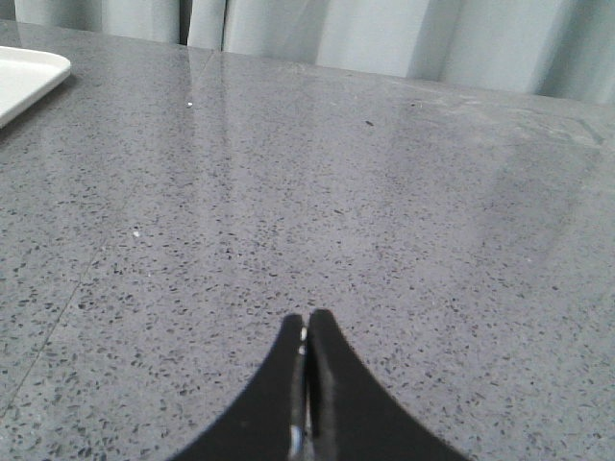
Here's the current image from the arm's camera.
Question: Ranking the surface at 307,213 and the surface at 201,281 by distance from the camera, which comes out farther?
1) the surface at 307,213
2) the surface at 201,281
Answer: 1) the surface at 307,213

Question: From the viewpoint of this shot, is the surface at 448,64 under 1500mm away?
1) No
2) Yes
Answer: 2) Yes

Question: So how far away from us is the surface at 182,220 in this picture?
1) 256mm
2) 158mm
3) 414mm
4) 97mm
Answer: 1) 256mm

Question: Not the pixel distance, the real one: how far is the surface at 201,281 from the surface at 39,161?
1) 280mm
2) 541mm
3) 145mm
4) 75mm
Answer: 3) 145mm

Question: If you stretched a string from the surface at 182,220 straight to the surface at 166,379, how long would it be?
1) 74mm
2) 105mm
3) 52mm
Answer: 2) 105mm

